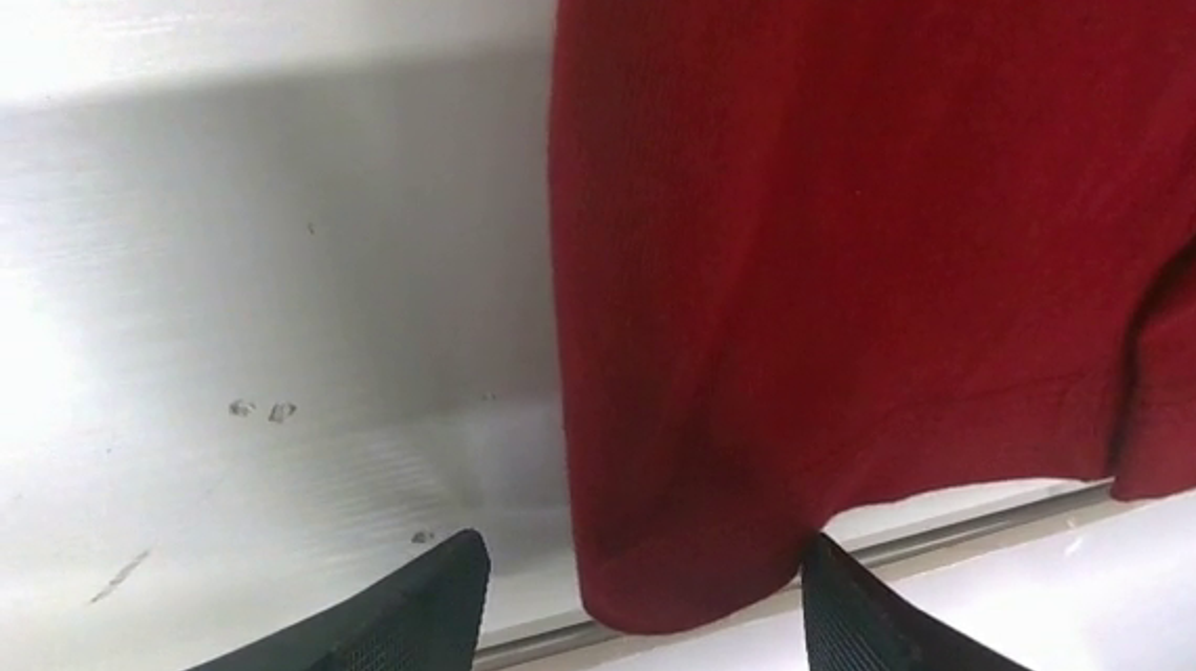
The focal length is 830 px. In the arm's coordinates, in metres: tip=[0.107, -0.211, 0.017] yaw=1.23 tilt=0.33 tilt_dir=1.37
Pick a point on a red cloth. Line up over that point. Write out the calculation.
Red cloth: pixel (926, 212)
Where the gripper would land: (637, 542)
Gap right in the picture ≈ 0.045 m
Gap up in the picture ≈ 0.058 m
Picture right, in the arm's axes = (cos(yaw), sin(yaw)) = (cos(1.23), sin(1.23)) = (0.334, 0.942)
Picture up, in the arm's axes = (-sin(yaw), cos(yaw)) = (-0.942, 0.334)
Move = gap right × picture right + gap up × picture up = 0.045 × (0.334, 0.942) + 0.058 × (-0.942, 0.334) = (-0.040, 0.062) m
New position = tip + move = (0.107, -0.211) + (-0.040, 0.062) = (0.067, -0.149) m
Length of the move = √((-0.040)² + 0.062²) = 0.074 m
Lined up to begin with (within 0.02 m)? 0.074 ≥ 0.02, so no
